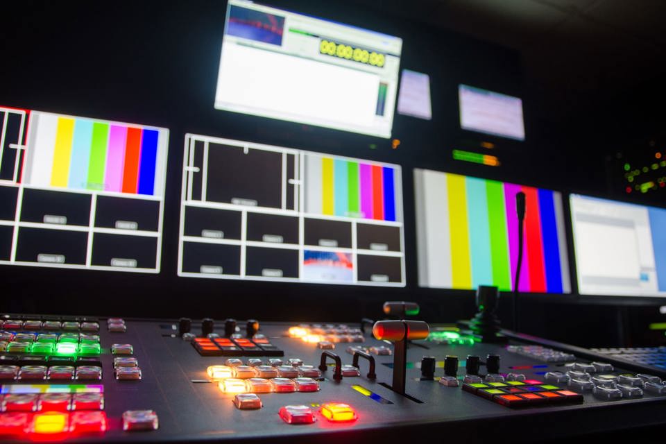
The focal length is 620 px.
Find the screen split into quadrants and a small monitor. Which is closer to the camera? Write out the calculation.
Screen split into quadrants: pixel (288, 216), depth ≈ 157.9 cm
Small monitor: pixel (488, 234), depth ≈ 179.2 cm
Compare the depths: 157.9 < 179.2
Closer: screen split into quadrants
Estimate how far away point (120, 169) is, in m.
1.452
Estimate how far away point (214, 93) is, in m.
1.710
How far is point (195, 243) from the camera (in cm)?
147.5
